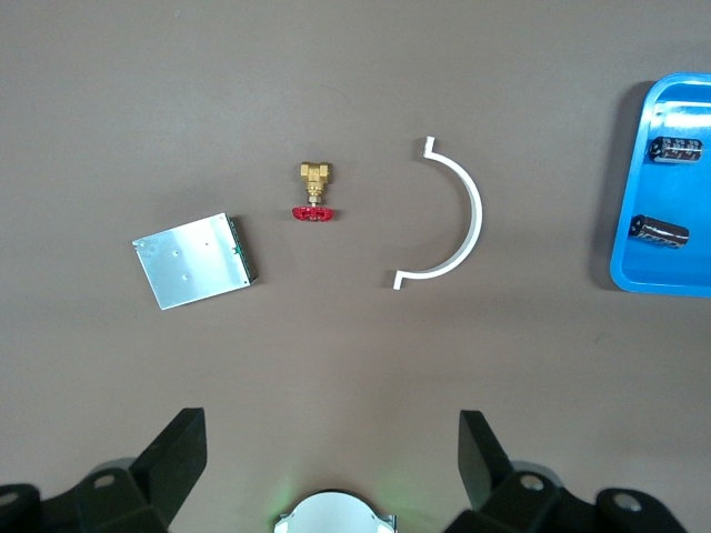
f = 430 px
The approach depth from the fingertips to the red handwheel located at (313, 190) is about 38.9 cm.
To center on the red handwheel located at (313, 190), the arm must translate left.
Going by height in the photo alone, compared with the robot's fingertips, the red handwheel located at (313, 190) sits higher.
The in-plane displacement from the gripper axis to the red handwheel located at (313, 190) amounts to 4.7 cm left and 13.0 cm up.
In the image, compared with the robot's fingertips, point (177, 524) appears lower.
